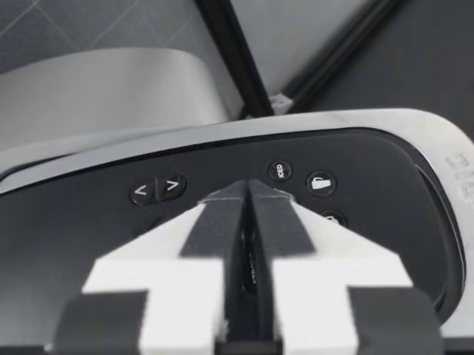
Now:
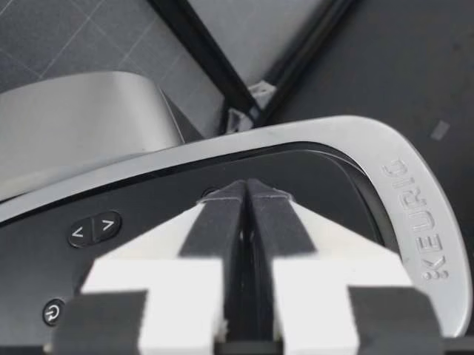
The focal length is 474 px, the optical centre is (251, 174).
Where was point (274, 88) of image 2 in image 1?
[291, 101]
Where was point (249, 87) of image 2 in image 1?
[269, 97]
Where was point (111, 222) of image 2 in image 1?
[176, 184]
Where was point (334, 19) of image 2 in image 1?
[356, 41]
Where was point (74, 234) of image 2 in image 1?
[137, 191]
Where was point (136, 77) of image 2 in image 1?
[193, 57]
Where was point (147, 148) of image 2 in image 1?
[201, 121]
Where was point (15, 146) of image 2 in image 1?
[72, 106]
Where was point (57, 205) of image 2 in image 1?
[116, 164]
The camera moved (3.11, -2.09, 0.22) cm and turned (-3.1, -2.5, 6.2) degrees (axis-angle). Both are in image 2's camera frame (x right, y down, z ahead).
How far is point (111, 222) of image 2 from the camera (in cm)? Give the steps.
Same point in image 1: (176, 184)
Lens distortion: small
With the camera's turn undone = (176, 184) rotated by (3.1, 2.5, -6.2) degrees = (197, 165)
Parallax in x = 197 − 111 = 86 px
Pixels from centre = 197 − 251 = -54 px
Depth = (focal length × move right − pixels from centre × move ahead) / parallax = (474 × 3.11 − (-54) × 0.22) / 86 = (1474.14 − (-11.88)) / 86 = 1486.02 / 86 = 17.3 cm
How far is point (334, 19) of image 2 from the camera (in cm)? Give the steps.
Same point in image 1: (356, 41)
Lens distortion: small
With the camera's turn undone = (356, 41) rotated by (3.1, 2.5, -6.2) degrees = (363, -1)
Parallax in x = 363 − 334 = 29 px
Pixels from centre = 363 − 251 = 112 px
Depth = (focal length × move right − pixels from centre × move ahead) / parallax = (474 × 3.11 − 112 × 0.22) / 29 = (1474.14 − 24.64) / 29 = 1449.5 / 29 = 50.0 cm
